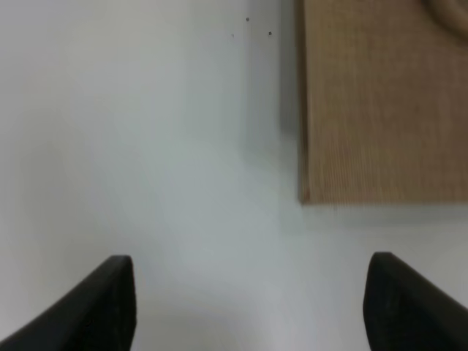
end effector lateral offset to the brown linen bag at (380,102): right 11.0 cm
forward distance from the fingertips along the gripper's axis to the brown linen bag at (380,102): 24.5 cm
